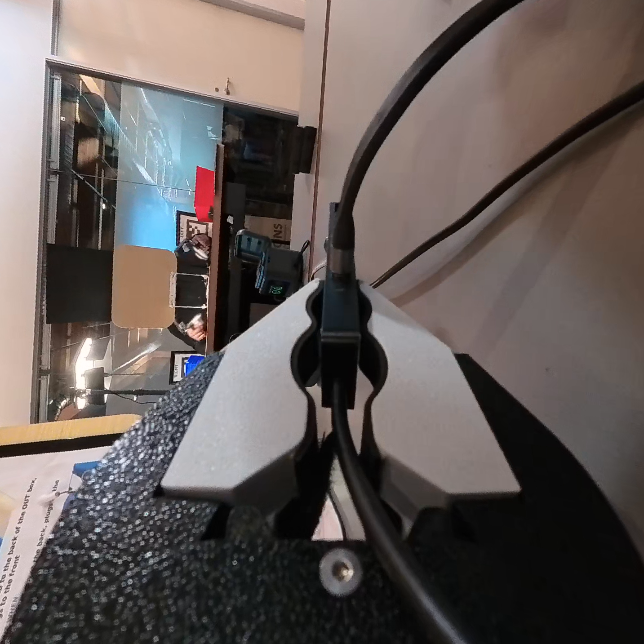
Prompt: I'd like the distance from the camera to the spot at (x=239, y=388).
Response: 8.5cm.

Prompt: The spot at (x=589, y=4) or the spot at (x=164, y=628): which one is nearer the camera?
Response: The spot at (x=164, y=628).

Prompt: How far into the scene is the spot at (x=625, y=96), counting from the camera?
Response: 8.9cm.

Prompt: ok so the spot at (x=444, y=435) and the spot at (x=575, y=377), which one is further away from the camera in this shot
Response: The spot at (x=575, y=377).

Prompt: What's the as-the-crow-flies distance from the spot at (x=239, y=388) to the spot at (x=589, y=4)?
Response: 15.1cm.

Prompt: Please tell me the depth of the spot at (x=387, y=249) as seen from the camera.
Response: 23.6cm.

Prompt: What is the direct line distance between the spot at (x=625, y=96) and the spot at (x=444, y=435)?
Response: 9.8cm.

